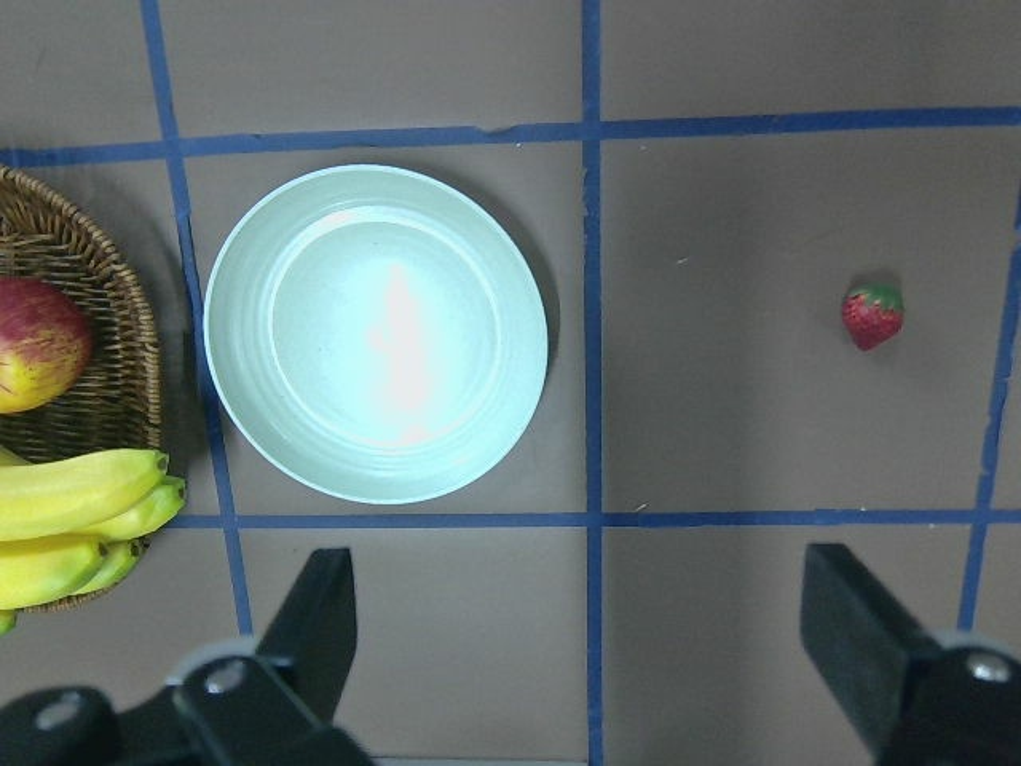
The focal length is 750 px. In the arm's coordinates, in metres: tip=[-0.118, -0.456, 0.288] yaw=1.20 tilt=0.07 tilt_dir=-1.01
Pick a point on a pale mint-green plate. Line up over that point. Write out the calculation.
Pale mint-green plate: at (374, 327)
Spot straight below the gripper: (573, 318)
Error right in the image ≈ -0.118 m
Error up in the image ≈ -0.004 m
Image right, in the arm's axes = (cos(yaw), sin(yaw)) = (cos(1.20), sin(1.20)) = (0.362, 0.932)
Image up, in the arm's axes = (-sin(yaw), cos(yaw)) = (-0.932, 0.362)
Move = error right * image right + error up * image up = -0.118 * (0.362, 0.932) + (-0.004) * (-0.932, 0.362) = (-0.039, -0.111) m
Goal = tip + move = (-0.118, -0.456) + (-0.039, -0.111) = (-0.157, -0.567) m
Length of the move = sqrt((-0.039)^2 + (-0.111)^2) = 0.118 m
Lined up to begin with (within 0.02 m)? 0.118 >= 0.02, so no
